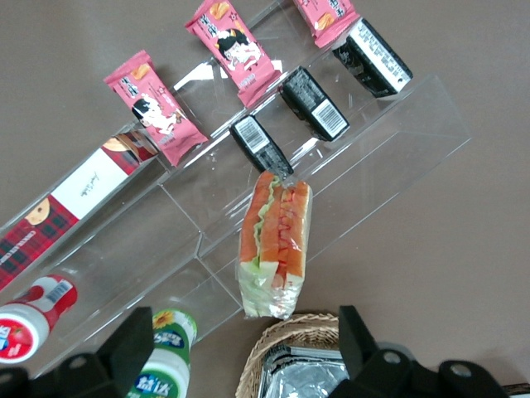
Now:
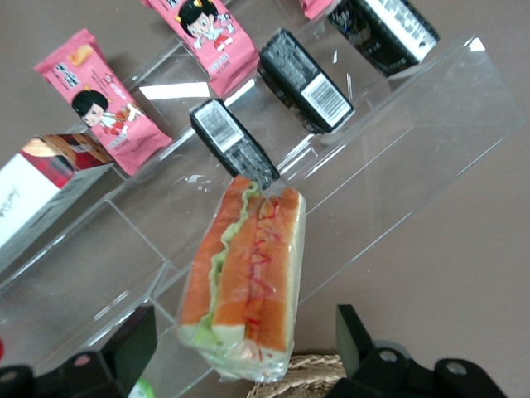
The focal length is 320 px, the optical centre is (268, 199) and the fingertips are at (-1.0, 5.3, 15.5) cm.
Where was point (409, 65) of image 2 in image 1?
[390, 93]
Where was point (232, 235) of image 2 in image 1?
[265, 211]
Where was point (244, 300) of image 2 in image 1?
[277, 250]
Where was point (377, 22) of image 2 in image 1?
[368, 63]
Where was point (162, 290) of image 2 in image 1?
[203, 253]
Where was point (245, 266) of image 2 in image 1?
[275, 231]
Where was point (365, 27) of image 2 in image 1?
[360, 65]
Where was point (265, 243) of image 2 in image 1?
[287, 217]
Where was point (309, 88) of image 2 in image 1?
[317, 109]
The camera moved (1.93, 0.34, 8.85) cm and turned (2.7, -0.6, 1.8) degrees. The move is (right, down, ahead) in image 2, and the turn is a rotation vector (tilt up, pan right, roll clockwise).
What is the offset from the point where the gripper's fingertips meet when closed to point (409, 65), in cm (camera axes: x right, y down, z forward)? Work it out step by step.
Same point in image 1: (390, 93)
Lens distortion: small
Without the rotation = (390, 93) rotated by (-2.7, 0.6, -1.8) degrees = (389, 105)
Shift in y = 105 − 65 = 40 px
Pixels from centre = 105 − 199 = -94 px
Depth = (focal length × move down − pixels from centre × move ahead) ÷ shift = (320 × 0.34 − (-94) × 8.85) ÷ 40 = (108.8 − (-831.9)) ÷ 40 = 940.7 ÷ 40 = 23.5 cm
Right of the camera ≈ 10.5 cm
Down from the camera ≈ -10.0 cm
From the fingertips = (right, down, depth) − fingertips = (10.5, -10.0, 23.5) − (-1.0, 5.3, 15.5) = (11.5, -15.3, 8.0) cm
Would the fingertips close on that exact spot? no
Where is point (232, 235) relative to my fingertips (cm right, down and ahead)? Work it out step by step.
Same point in image 1: (265, 211)
Lens distortion: small
Without the rotation = (265, 211) rotated by (-2.7, 0.6, -1.8) degrees = (269, 226)
Shift in x = 269 − 232 = 37 px
Pixels from centre = 269 − 268 = 1 px
Depth = (focal length × move right − pixels from centre × move ahead) ÷ shift = (320 × 1.93 − 1 × 8.85) ÷ 37 = (617.6 − 8.85) ÷ 37 = 608.75 ÷ 37 = 16.5 cm
Right of the camera = (x − centre x) × depth ÷ focal length = (232 − 268) × 16.5 ÷ 320 = -1.9 cm
Down from the camera = (y − centre y) × depth ÷ focal length = (235 − 199) × 16.5 ÷ 320 = 1.9 cm
From the fingertips = (right, down, depth) − fingertips = (-1.9, 1.9, 16.5) − (-1.0, 5.3, 15.5) = (-0.9, -3.4, 1.0) cm
Would the fingertips close on that exact spot? no
